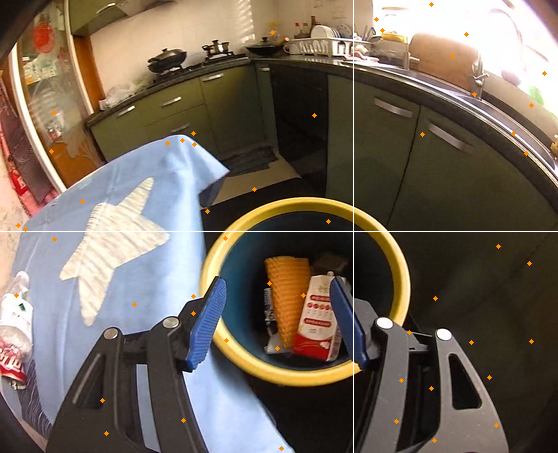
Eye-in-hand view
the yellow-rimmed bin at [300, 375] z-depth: 15.4 centimetres
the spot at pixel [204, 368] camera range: 15.2 centimetres
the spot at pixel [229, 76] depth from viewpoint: 117.1 centimetres
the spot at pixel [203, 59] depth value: 132.3 centimetres
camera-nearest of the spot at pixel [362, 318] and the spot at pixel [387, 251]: The spot at pixel [362, 318]
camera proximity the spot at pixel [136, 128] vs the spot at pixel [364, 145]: The spot at pixel [364, 145]
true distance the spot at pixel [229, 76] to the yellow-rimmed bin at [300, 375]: 158.5 centimetres
